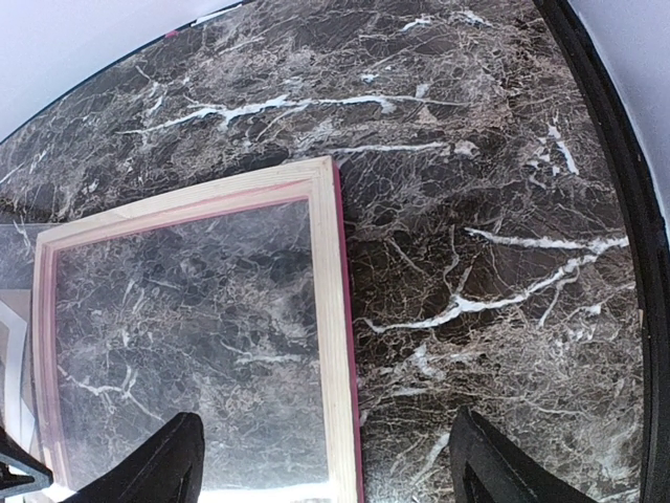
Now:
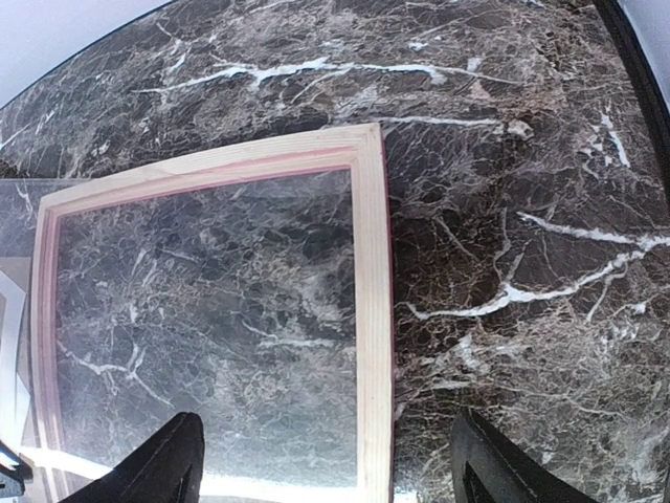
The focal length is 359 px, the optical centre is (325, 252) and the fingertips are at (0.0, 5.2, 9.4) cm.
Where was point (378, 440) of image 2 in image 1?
[343, 445]
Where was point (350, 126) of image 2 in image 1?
[306, 160]
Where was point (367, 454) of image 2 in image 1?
[335, 457]
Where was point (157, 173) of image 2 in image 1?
[140, 210]
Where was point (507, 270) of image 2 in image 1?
[457, 283]
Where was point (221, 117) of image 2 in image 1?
[195, 156]
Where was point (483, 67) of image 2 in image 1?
[430, 92]
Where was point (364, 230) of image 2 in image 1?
[320, 254]
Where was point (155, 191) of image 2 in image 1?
[140, 226]
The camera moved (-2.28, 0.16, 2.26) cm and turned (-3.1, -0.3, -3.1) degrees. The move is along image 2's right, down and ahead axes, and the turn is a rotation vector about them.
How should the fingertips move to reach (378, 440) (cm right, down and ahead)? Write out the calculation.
Match in image 1: (343, 445)
Lens distortion: too large to triangulate
Depth ≈ 17.1 cm
Right of the camera ≈ 2.8 cm
Down from the camera ≈ 10.0 cm
From the fingertips = (right, down, depth) - fingertips = (2.8, 10.0, 17.1) - (0.0, 5.2, 9.4) = (2.8, 4.8, 7.7) cm
Between the fingers? no
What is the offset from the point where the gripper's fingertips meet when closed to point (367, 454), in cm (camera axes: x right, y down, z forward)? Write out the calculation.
Match in image 1: (335, 457)
Lens distortion: too large to triangulate
Depth ≈ 17.3 cm
Right of the camera ≈ 2.3 cm
Down from the camera ≈ 10.9 cm
From the fingertips = (right, down, depth) - fingertips = (2.3, 10.9, 17.3) - (0.0, 5.2, 9.4) = (2.3, 5.7, 7.9) cm
Between the fingers? no
